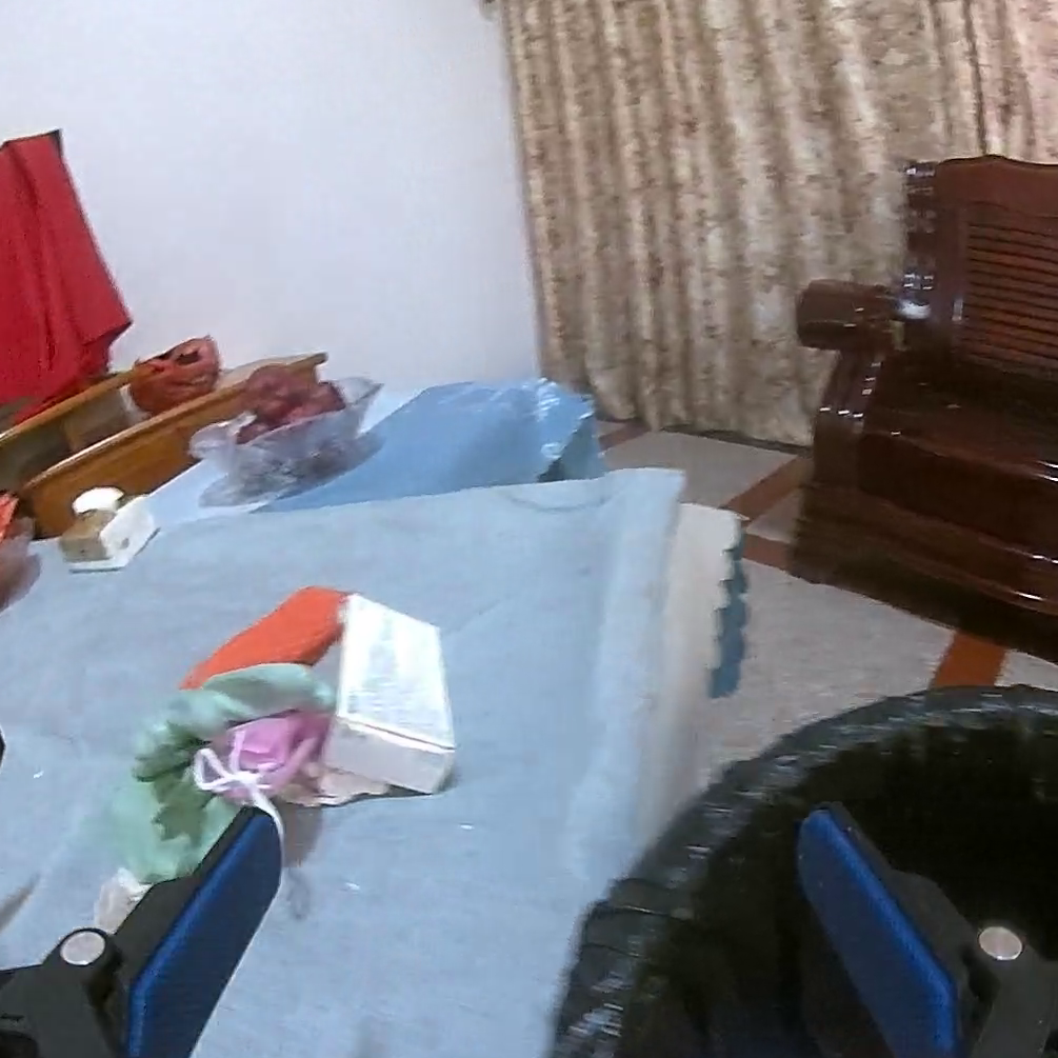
Query: Can you tell me if the black bin near column 1056, row 855 is right or left of the tissue box near column 390, row 732 in this shot?
Result: Right.
Query: With the gripper fingers opening to 3 cm, is the tissue box near column 390, row 732 narrow enough to fit between them?
Result: No.
